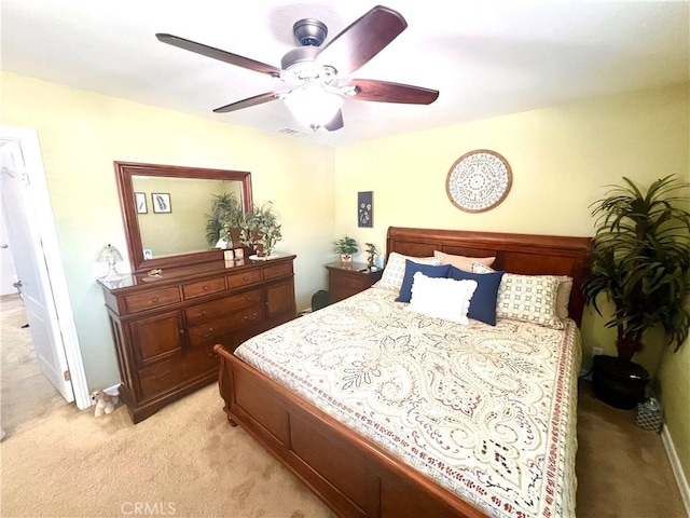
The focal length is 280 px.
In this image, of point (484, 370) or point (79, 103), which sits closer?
point (484, 370)

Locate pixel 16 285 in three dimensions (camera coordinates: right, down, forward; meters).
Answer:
(-2.90, 0.23, 2.49)

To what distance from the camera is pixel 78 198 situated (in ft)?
6.84

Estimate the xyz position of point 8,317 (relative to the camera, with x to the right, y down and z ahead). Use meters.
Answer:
(-4.71, 0.82, 3.93)

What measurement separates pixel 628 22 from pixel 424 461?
2127mm

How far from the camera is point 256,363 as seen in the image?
5.95 feet

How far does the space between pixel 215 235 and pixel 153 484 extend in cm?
201

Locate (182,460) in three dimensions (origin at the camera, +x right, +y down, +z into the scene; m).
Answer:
(-1.04, 1.28, 1.79)

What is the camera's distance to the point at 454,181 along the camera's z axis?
2.99m

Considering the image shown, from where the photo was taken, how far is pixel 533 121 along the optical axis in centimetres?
251

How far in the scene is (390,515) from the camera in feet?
3.89

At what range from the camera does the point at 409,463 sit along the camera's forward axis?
1.12m

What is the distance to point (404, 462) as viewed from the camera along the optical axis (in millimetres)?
1122

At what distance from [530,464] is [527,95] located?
2.42 metres

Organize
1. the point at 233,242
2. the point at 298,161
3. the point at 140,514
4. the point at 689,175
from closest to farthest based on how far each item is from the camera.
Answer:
the point at 140,514 → the point at 689,175 → the point at 233,242 → the point at 298,161

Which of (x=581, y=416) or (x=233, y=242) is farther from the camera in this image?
(x=233, y=242)

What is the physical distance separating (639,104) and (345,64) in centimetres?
245

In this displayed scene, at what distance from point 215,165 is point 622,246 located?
3525 mm

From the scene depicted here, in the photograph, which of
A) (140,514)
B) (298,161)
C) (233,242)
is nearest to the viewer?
(140,514)

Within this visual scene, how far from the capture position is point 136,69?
5.69 feet

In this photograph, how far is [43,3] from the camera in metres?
1.17

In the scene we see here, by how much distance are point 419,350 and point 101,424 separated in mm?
2392

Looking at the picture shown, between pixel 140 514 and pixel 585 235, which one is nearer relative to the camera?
pixel 140 514
